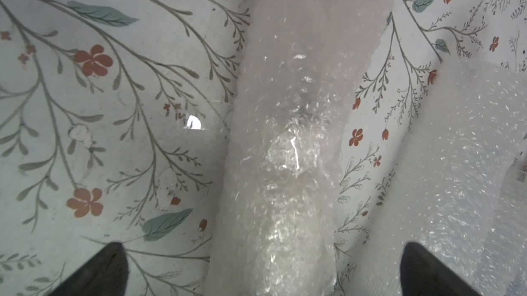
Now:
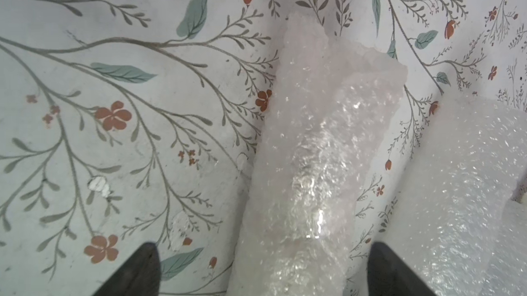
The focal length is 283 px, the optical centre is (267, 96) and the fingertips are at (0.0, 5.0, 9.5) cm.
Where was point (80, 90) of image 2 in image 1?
[57, 30]
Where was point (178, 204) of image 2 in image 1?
[165, 161]
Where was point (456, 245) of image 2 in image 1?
[455, 212]
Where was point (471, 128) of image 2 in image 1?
[470, 93]
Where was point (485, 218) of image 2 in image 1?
[485, 184]
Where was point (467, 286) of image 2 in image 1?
[466, 255]
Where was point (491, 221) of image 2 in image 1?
[490, 188]
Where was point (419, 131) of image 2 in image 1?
[418, 101]
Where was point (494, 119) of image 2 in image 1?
[494, 83]
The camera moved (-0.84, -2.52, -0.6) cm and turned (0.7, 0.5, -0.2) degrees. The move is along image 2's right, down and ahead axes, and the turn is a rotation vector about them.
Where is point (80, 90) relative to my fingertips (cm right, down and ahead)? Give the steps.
Match in image 1: (57, 30)
Lens distortion: small
With the camera's turn undone = (57, 30) rotated by (-0.7, -0.5, 0.2) degrees = (54, 32)
Parallax in y = 32 - 90 = -58 px
Pixels from centre = 32 - 96 = -64 px
Depth = (focal length × move down - pixels from centre × move ahead) / parallax = (283 × (-2.52) - (-64) × (-0.6)) / (-58) = (-713.16 - 38.4) / (-58) = -751.56 / (-58) = 13.0 cm
Right of the camera = (x - centre x) × depth / focal length = (80 - 267) × 13.0 / 283 = -8.6 cm
Down from the camera = (y - centre y) × depth / focal length = (90 - 96) × 13.0 / 283 = -0.3 cm
Offset = (right, down, depth) - fingertips = (-8.6, -0.3, 13.0) - (0.0, 5.0, 9.5) = (-8.6, -5.3, 3.5) cm
Is that point where the fingertips would close? no
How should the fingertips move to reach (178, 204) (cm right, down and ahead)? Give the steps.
Match in image 1: (165, 161)
Lens distortion: small
With the camera's turn undone = (165, 161) rotated by (-0.7, -0.5, 0.2) degrees = (162, 165)
Parallax in y = 165 - 204 = -39 px
Pixels from centre = 165 - 96 = 69 px
Depth = (focal length × move down - pixels from centre × move ahead) / parallax = (283 × (-2.52) - 69 × (-0.6)) / (-39) = (-713.16 - (-41.4)) / (-39) = -671.76 / (-39) = 17.2 cm
Right of the camera ≈ -5.4 cm
Down from the camera ≈ 6.2 cm
Offset = (right, down, depth) - fingertips = (-5.4, 6.2, 17.2) - (0.0, 5.0, 9.5) = (-5.4, 1.2, 7.7) cm
Is that point where the fingertips would close? no
